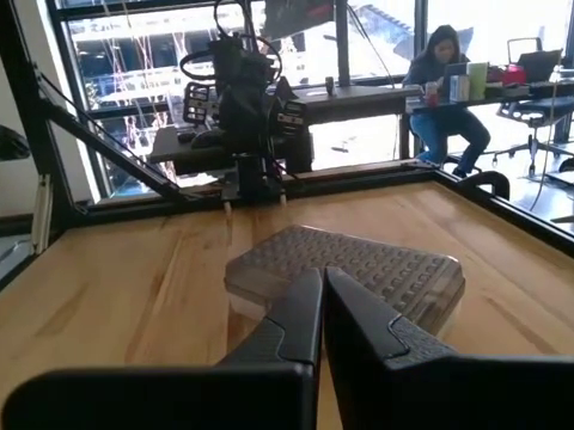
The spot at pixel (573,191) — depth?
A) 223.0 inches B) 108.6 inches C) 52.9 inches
B) 108.6 inches
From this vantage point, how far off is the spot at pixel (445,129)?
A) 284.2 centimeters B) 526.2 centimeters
A) 284.2 centimeters
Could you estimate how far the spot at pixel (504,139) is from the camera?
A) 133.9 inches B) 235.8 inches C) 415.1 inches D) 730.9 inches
A) 133.9 inches
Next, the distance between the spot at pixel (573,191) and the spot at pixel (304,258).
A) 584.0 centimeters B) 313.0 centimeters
B) 313.0 centimeters
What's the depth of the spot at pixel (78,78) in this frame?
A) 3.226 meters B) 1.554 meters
A) 3.226 meters
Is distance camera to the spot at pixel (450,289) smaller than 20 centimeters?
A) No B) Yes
A) No
